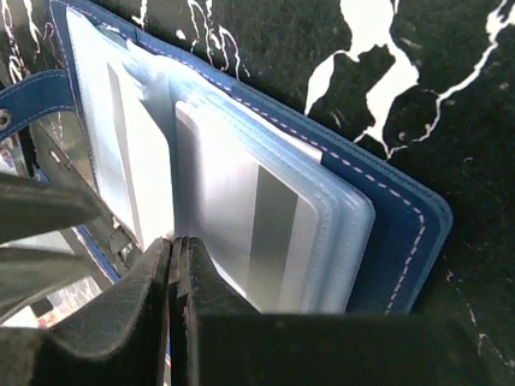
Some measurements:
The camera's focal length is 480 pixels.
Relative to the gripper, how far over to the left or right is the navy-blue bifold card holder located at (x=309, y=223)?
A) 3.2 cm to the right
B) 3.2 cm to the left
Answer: A
